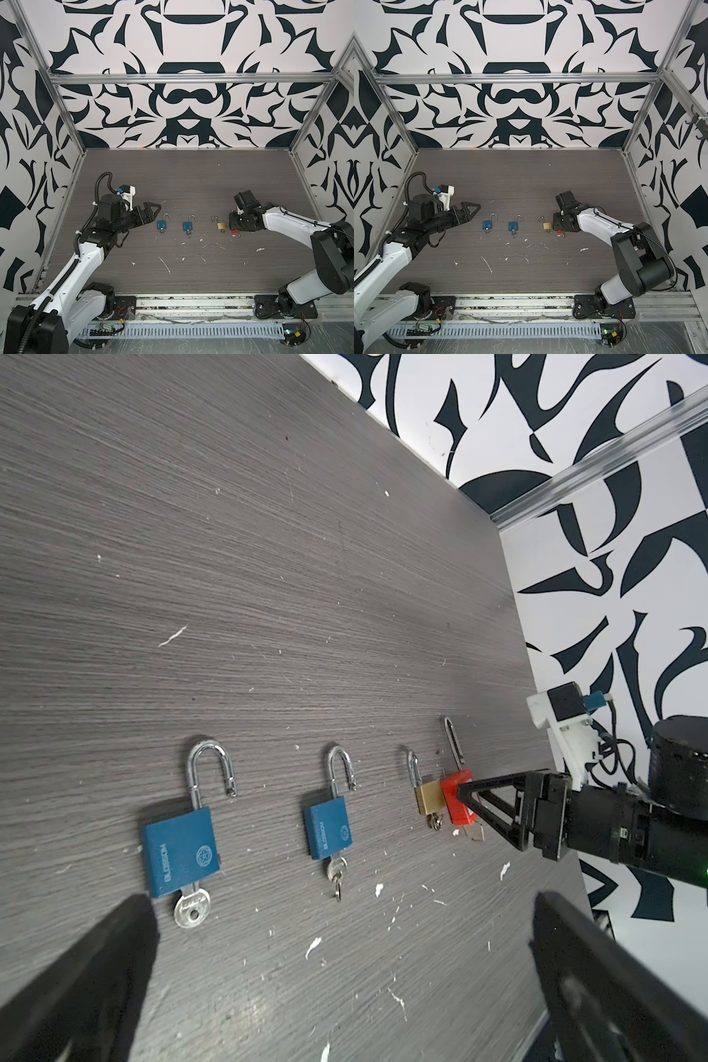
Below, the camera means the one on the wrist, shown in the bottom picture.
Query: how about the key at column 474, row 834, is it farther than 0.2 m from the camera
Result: Yep
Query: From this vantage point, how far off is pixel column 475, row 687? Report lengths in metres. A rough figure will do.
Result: About 0.56 m from the camera.
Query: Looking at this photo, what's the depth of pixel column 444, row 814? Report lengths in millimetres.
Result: 431 mm or so.
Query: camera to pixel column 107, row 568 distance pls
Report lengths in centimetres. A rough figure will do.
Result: Depth: 23 cm.
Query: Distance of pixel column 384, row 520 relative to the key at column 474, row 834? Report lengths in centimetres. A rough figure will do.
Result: About 36 cm, straight-line.
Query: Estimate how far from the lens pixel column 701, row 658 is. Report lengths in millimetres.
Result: Approximately 649 mm.
